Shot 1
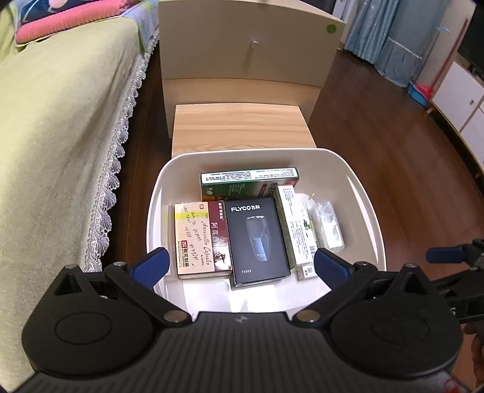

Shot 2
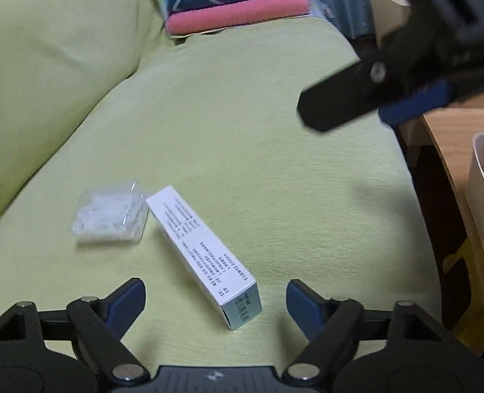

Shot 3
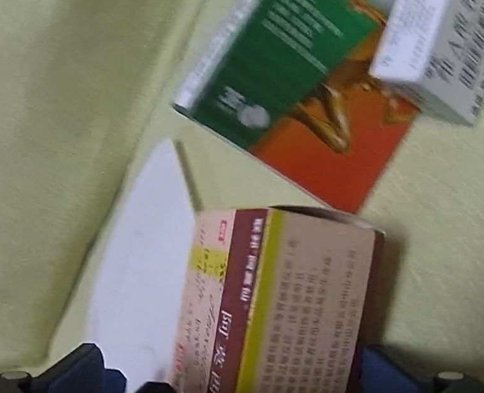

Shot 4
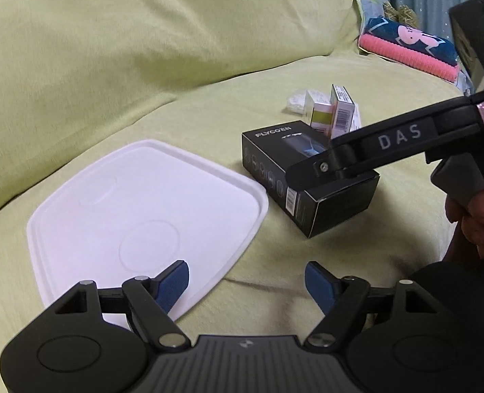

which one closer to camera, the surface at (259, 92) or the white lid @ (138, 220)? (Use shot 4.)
white lid @ (138, 220)

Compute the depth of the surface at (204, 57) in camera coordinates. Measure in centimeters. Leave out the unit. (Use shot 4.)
56

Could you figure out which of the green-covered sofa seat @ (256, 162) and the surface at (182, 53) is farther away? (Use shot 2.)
surface at (182, 53)

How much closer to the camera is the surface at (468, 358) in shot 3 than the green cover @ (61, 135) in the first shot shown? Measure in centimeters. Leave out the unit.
11

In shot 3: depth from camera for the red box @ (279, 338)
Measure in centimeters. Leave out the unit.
12

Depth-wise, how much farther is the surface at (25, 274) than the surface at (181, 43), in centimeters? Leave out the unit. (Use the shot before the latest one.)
11

